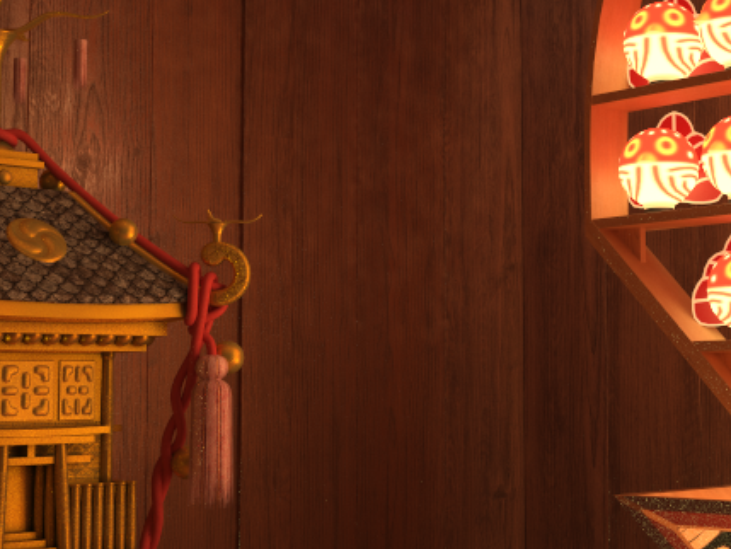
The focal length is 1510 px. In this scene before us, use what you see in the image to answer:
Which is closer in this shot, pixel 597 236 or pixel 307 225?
pixel 597 236

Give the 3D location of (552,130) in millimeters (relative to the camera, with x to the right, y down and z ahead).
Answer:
(448, -344, 3569)

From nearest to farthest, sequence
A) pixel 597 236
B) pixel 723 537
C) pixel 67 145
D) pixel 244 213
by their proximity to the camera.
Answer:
pixel 723 537 → pixel 597 236 → pixel 67 145 → pixel 244 213

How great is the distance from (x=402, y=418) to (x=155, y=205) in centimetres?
76

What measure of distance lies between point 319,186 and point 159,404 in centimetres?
60

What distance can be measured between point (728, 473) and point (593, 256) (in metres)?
0.61

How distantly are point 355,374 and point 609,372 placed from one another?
58cm

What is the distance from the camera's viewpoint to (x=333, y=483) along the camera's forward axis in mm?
3221

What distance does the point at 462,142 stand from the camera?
3520mm

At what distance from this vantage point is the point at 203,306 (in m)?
2.36

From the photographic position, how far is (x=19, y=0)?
2832 millimetres

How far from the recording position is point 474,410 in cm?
349

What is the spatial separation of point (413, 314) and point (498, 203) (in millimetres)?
384

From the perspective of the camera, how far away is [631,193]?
101 inches

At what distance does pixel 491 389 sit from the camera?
3532 millimetres

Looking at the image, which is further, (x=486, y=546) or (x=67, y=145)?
(x=486, y=546)

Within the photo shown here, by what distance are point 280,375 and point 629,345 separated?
79 cm

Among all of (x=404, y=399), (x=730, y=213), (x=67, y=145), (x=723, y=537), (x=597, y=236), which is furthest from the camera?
(x=404, y=399)

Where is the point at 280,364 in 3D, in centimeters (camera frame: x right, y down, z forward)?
(-17, 18, 314)

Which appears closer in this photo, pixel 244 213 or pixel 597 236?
pixel 597 236

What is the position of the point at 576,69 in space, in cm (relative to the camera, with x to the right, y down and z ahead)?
(50, -49, 352)

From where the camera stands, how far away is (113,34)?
2.95 metres

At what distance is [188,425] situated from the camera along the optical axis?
301 cm
